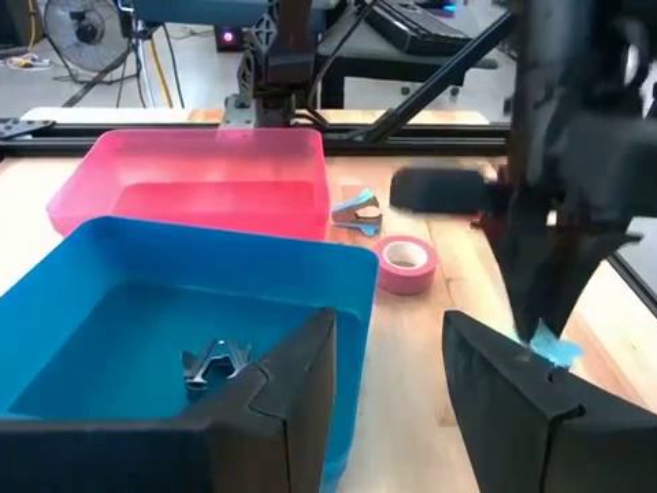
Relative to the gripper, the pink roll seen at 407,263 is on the right.
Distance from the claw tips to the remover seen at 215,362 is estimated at 25 centimetres.
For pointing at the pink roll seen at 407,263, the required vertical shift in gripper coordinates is down.
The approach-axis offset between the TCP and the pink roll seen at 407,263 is 32 centimetres.
